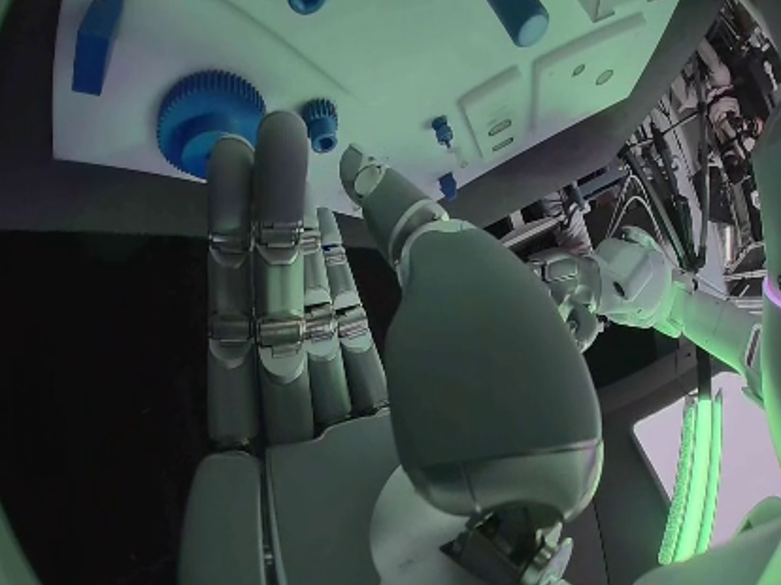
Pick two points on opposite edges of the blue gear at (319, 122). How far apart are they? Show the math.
Real span ≈ 2.7 cm
Edges: (319, 99), (319, 151)
Span in the image = 151 - 99 = 52 px
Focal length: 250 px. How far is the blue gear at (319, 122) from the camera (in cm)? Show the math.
Depth = focal length · real span / span in the image = 250 · 2.7 / 52 = 13.0 cm
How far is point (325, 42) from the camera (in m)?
0.100
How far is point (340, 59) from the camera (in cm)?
11.3
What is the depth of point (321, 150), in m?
0.143
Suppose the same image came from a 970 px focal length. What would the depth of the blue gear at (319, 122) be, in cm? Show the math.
Depth = focal length · real span / span in the image = 970 · 2.7 / 52 = 50.4 cm
